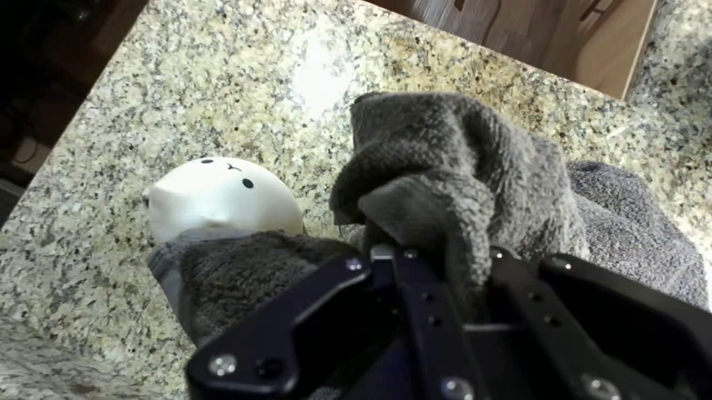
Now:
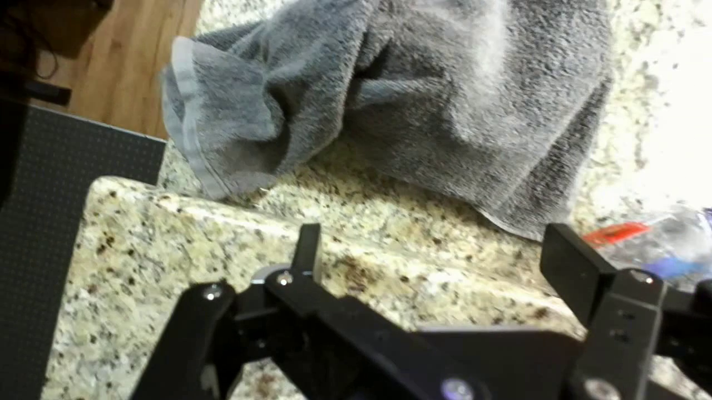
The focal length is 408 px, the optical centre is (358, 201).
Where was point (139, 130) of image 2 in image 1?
hidden
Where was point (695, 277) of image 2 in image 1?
out of view
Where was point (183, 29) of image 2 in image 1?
hidden
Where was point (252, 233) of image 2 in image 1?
out of view
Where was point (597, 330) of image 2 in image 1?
on the gripper
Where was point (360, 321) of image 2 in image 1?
on the gripper
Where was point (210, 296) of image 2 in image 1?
on the gripper
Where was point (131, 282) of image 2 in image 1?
out of view
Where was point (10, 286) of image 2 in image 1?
out of view
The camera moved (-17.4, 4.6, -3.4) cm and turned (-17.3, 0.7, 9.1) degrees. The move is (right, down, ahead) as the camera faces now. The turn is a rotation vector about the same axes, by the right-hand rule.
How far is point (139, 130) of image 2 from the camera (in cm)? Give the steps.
In image 1: hidden, so can't triangulate
Estimated depth ≈ 129.6 cm
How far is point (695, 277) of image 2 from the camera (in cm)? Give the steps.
In image 1: out of view, so can't triangulate
Estimated depth ≈ 40.5 cm
